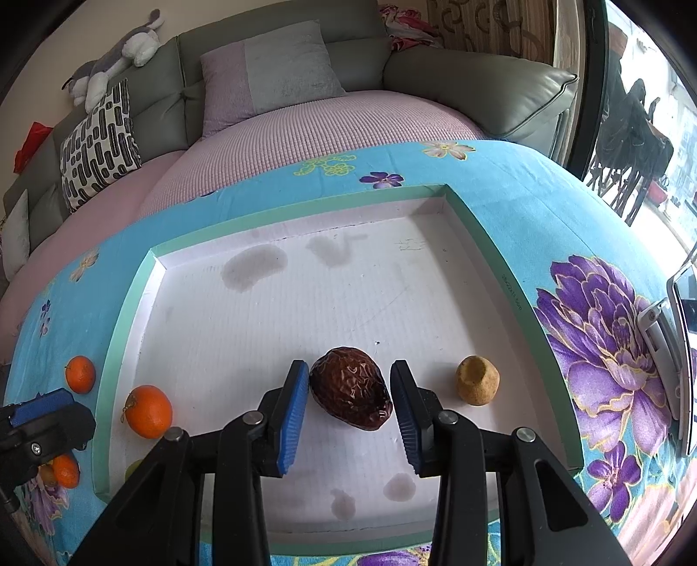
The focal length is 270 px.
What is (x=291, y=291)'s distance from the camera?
0.629 feet

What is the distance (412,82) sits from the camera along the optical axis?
1.818 feet

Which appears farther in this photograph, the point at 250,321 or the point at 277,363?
the point at 250,321

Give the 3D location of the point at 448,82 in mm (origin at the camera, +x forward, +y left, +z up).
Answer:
(443, -239, 518)

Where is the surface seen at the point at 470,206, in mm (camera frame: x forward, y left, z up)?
(230, -120, 91)

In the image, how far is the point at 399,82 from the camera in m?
0.606

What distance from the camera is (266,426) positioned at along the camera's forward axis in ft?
0.254

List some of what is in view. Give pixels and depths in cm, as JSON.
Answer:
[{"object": "wrinkled brown fruit", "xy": [351, 386], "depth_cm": 11.7}]

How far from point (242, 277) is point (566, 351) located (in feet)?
0.827

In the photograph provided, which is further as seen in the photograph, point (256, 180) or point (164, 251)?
point (256, 180)

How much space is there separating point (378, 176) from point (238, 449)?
291mm

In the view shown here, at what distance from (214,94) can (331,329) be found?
77.8cm

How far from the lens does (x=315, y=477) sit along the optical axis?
0.384ft

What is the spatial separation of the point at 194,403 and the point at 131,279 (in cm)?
20.2

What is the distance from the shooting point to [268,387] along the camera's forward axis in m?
0.150

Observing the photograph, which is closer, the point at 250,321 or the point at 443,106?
the point at 250,321

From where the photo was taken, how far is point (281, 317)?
180 millimetres

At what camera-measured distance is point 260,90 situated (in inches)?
20.26
